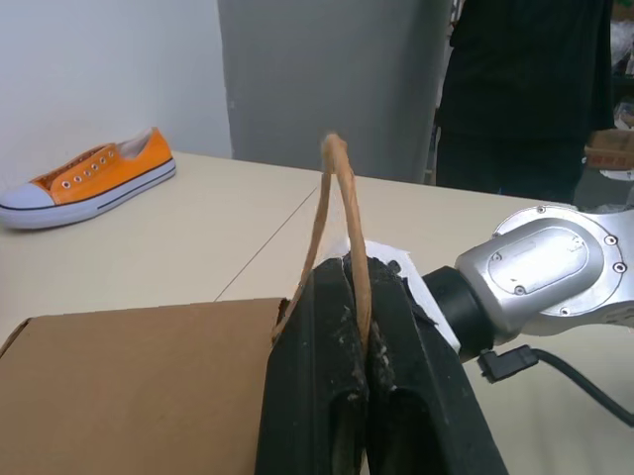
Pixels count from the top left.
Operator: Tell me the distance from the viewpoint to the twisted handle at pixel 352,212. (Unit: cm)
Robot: I'd say 7.3 cm.
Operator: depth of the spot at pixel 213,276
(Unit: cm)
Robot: Close to 41.3 cm.
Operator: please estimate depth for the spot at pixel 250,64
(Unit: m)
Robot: The spot at pixel 250,64 sits about 0.869 m away.
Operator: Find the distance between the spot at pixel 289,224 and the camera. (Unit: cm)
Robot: About 50.3 cm from the camera.
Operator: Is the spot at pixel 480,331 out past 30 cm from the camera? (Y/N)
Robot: N.
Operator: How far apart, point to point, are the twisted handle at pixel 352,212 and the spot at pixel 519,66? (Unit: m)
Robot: Close to 0.979 m.
